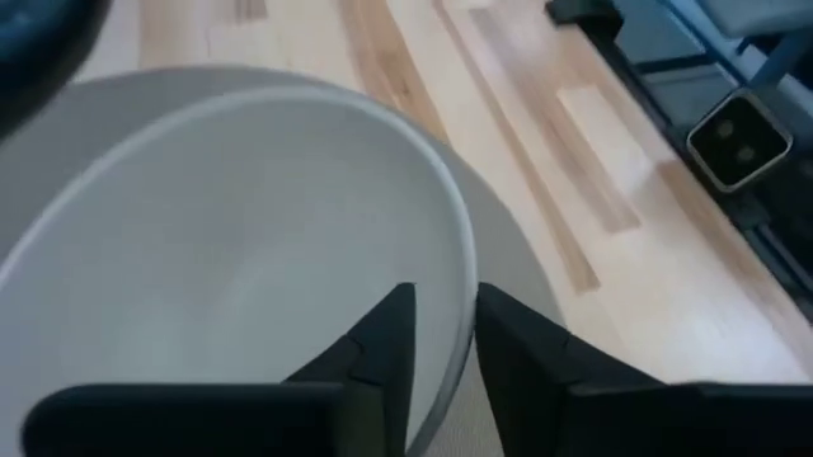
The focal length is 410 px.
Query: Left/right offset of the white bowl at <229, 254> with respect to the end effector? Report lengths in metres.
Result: left: 0.077 metres
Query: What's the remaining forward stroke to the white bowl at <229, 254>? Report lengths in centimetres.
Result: 4.3 centimetres
